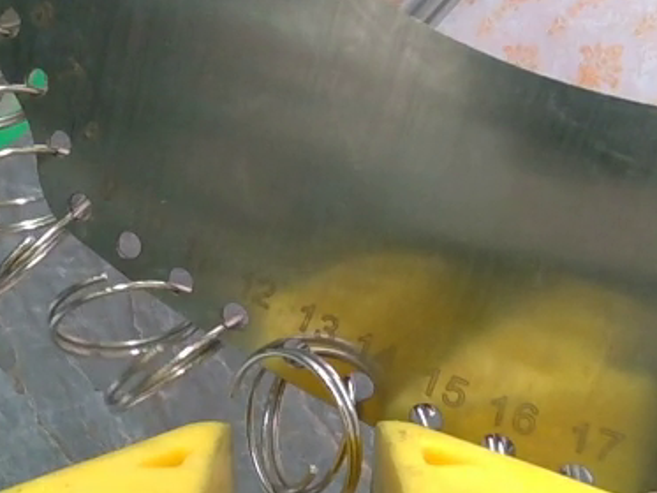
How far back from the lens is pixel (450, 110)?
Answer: 9.1 cm.
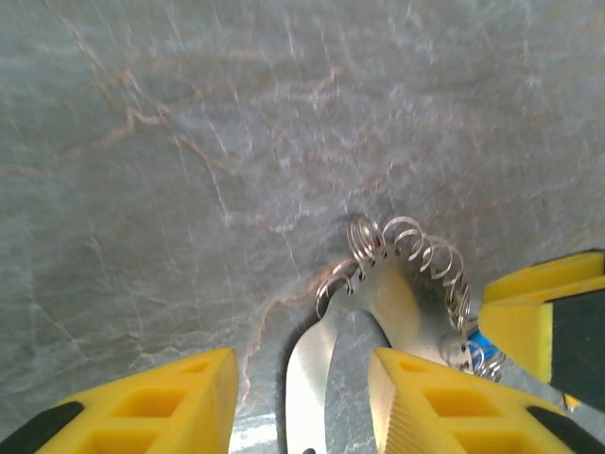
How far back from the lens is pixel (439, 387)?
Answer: 7.1 cm.
